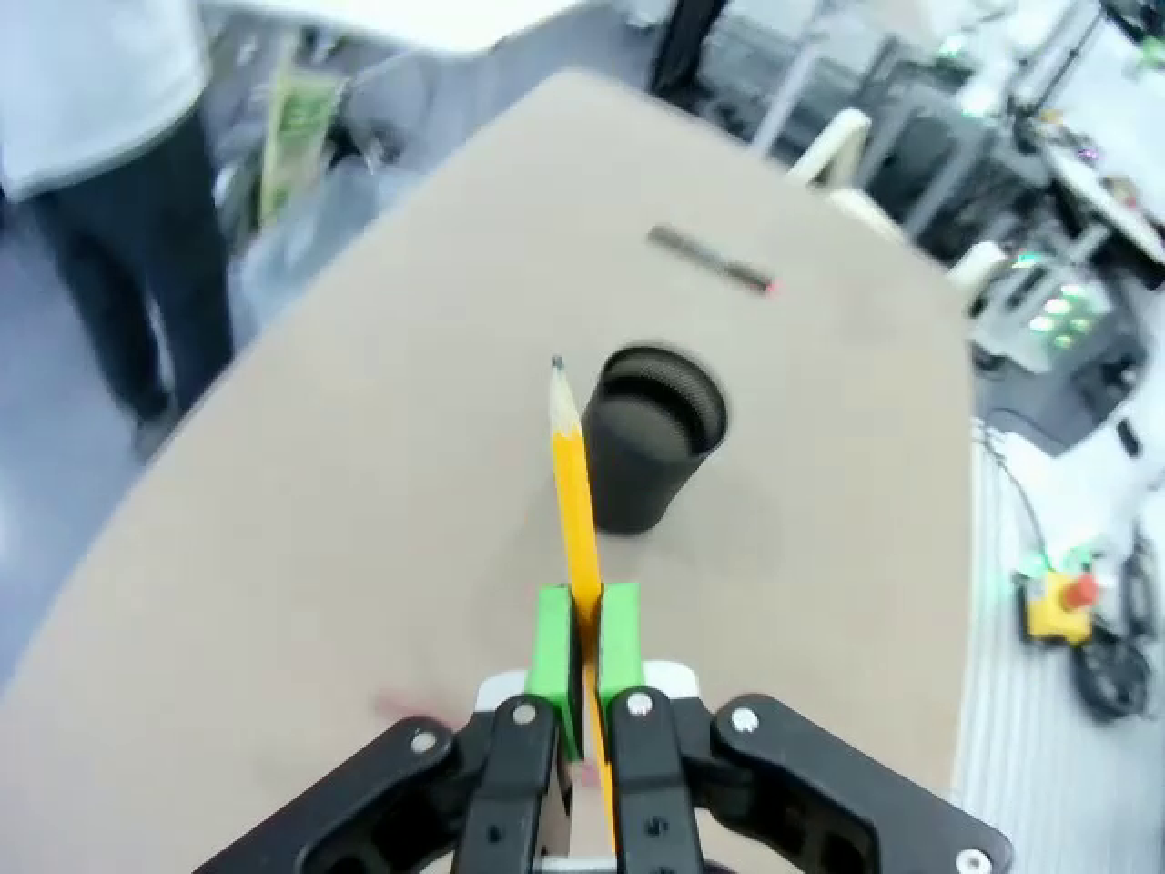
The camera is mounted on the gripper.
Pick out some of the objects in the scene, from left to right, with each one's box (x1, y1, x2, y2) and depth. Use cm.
1. white table: [0, 75, 972, 874], 39.1 cm
2. clear plastic bag: [238, 158, 417, 331], 168.2 cm
3. black marker: [648, 226, 775, 295], 61.8 cm

